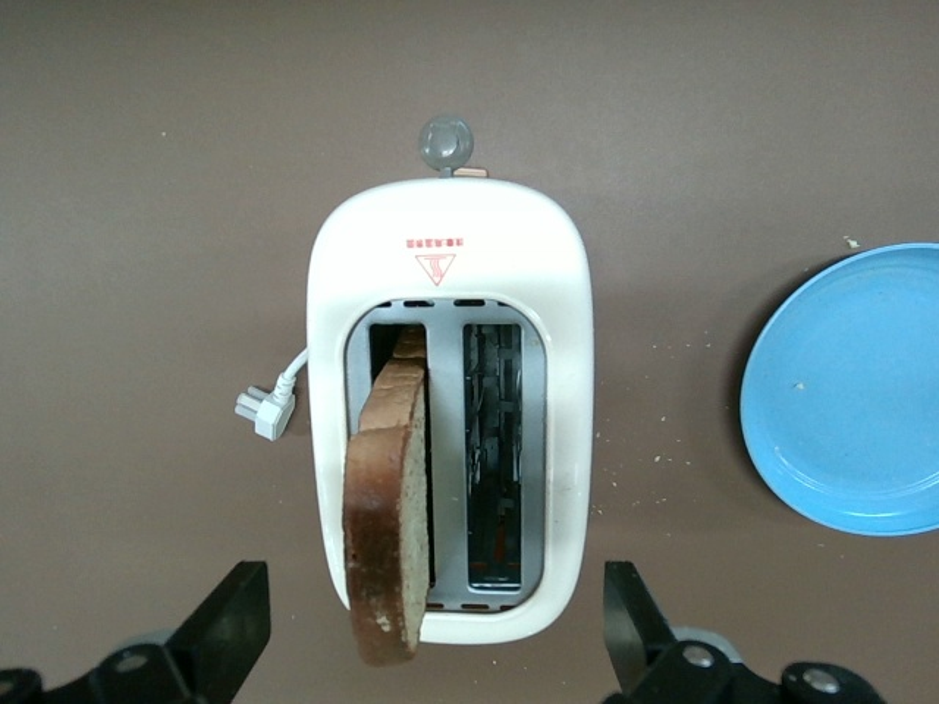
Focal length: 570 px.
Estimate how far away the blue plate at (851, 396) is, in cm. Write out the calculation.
Actual size ≈ 18.3 cm
Edges: (839, 263), (839, 530)
Size in pixels = 530 - 263 = 267 px
Distance = focal length × actual size / size in pixels = 570 × 18.3 / 267 = 39.1 cm
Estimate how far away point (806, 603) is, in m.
0.429
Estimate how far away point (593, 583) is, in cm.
44.0
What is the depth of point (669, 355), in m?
0.399
